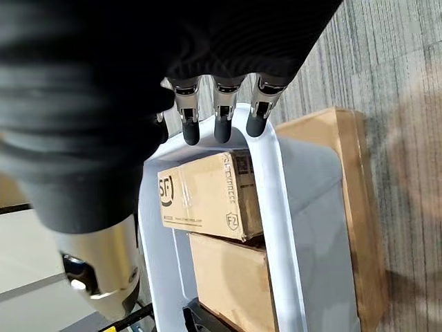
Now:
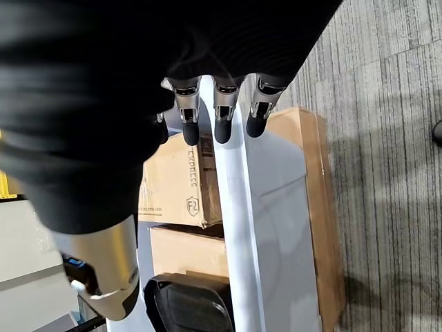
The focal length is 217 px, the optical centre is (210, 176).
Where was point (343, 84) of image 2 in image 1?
[382, 76]
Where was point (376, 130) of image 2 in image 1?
[420, 124]
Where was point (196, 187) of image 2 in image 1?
[235, 204]
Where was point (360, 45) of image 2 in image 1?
[400, 33]
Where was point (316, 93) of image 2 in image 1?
[352, 87]
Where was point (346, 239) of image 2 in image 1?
[389, 239]
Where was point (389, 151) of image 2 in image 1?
[436, 146]
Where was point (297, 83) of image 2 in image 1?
[330, 76]
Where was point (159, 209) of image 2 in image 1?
[199, 221]
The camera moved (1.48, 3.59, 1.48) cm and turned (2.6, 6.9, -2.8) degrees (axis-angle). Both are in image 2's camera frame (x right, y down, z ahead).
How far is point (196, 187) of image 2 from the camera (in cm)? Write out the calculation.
In image 1: (235, 204)
Lens distortion: small
Without the rotation = (235, 204) rotated by (-2.6, -6.9, 2.8) degrees = (207, 214)
Shift in y = 214 - 187 = 27 px
Pixels from centre = 214 - 176 = 38 px
Depth = (focal length * move down - pixels from centre * move ahead) / shift = (217 * 3.59 - 38 * 1.48) / 27 = (779.03 - 56.24) / 27 = 722.79 / 27 = 26.8 cm
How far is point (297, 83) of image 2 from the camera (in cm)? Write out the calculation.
In image 1: (330, 76)
Lens distortion: small
Without the rotation = (330, 76) rotated by (-2.6, -6.9, 2.8) degrees = (300, 98)
Shift in y = 98 - 83 = 15 px
Pixels from centre = 98 - 176 = -78 px
Depth = (focal length * move down - pixels from centre * move ahead) / shift = (217 * 3.59 - (-78) * 1.48) / 15 = (779.03 - (-115.44)) / 15 = 894.47 / 15 = 59.6 cm
